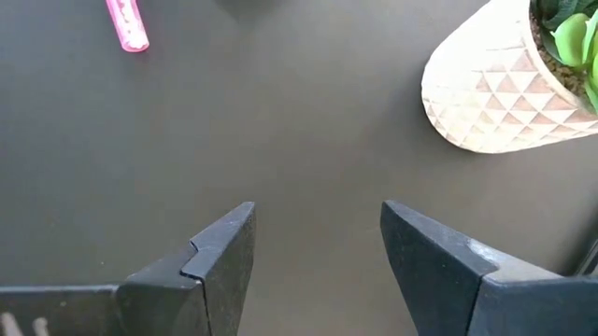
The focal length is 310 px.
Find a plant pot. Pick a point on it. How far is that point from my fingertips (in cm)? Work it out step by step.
Where the fingertips would meet: pixel (328, 220), depth ~ 10.9 cm
Plant pot: pixel (501, 106), depth ~ 22.5 cm
Forward = object depth - fingertip depth = 22.5 - 10.9 = 11.6 cm
Right of the fingertips ~ 14.1 cm
Down from the fingertips ~ -6.4 cm
Distance = sqrt(forward**2 + right**2 + down**2) = sqrt(11.6**2 + 14.1**2 + (-6.4)**2) = 19.3 cm
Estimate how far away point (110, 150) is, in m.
0.267
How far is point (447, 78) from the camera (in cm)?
26.5
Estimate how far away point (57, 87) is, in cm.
26.8
